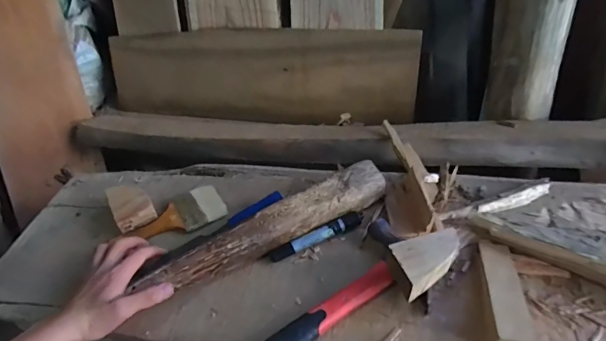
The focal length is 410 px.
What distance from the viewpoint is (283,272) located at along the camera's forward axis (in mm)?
536

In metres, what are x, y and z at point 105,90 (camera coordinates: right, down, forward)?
(-0.537, -0.218, 1.129)

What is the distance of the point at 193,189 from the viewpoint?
64.3cm

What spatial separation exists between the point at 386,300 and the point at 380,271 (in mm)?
37

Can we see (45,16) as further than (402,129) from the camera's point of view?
Yes

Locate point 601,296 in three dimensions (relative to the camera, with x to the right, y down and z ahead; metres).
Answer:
(0.341, 0.143, 0.473)

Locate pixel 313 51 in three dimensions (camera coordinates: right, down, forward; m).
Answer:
(0.022, -0.254, 0.886)

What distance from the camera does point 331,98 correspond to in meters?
0.884

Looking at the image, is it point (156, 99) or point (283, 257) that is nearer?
point (283, 257)

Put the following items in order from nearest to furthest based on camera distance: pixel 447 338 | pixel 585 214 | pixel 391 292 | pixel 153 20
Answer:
pixel 447 338 → pixel 391 292 → pixel 585 214 → pixel 153 20

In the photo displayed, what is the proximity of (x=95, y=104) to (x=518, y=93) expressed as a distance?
0.995 meters

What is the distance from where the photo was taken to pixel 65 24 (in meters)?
0.999

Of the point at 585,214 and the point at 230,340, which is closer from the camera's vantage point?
the point at 230,340

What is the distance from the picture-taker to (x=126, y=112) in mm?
1075

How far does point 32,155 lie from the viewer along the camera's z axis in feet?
3.140

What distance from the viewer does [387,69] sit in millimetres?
838

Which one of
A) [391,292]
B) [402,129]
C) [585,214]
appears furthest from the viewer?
[402,129]

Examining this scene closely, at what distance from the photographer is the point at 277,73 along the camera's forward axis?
91.5 cm

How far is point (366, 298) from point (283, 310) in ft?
0.328

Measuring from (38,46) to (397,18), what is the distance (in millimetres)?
815

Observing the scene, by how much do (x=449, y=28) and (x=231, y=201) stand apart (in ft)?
2.059

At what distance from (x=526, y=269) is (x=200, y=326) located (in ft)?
1.306

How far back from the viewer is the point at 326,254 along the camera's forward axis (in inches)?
21.68
